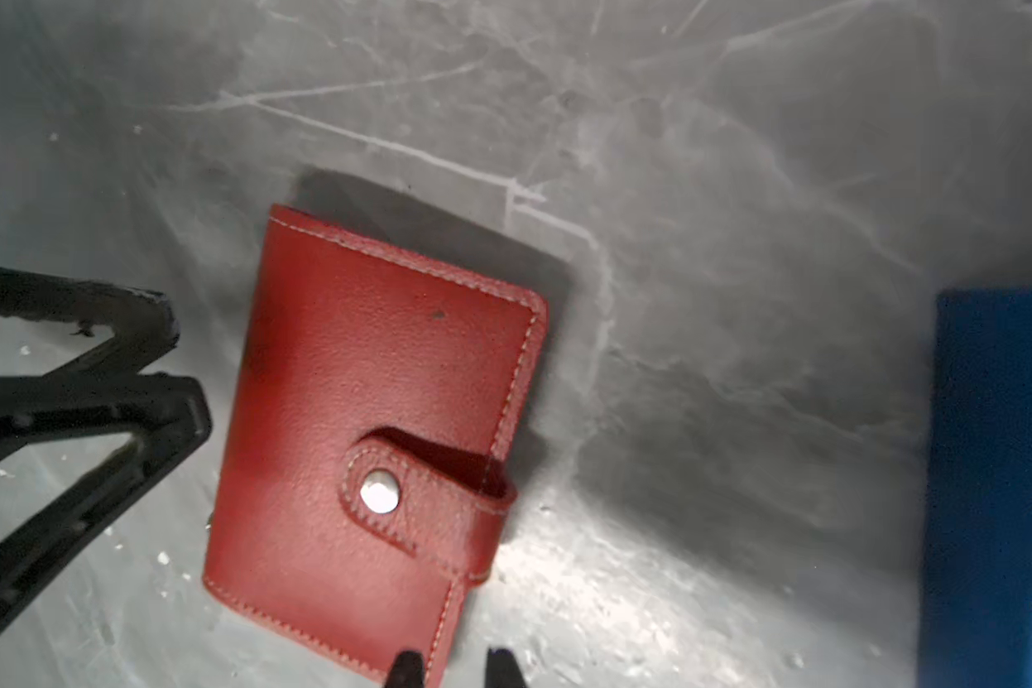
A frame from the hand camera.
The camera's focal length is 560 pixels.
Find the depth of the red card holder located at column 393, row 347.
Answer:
Roughly 12.9 cm
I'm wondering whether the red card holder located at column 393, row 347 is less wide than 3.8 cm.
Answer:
No
